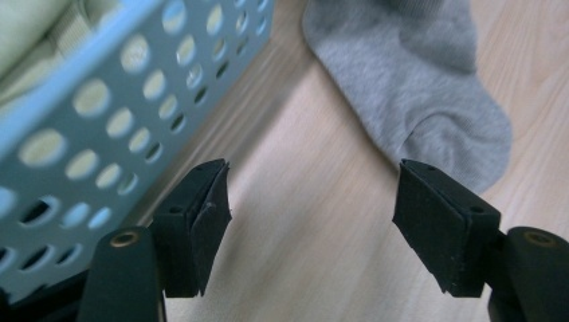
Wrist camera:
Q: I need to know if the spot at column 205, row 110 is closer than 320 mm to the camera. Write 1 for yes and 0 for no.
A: 1
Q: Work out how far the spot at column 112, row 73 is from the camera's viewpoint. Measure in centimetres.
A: I'd say 6.7 cm.
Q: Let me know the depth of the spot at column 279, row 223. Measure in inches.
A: Around 5.3 in.
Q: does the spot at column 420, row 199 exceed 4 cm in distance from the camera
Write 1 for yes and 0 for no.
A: 1
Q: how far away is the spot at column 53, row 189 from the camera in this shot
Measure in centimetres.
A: It's roughly 7.4 cm from the lens.
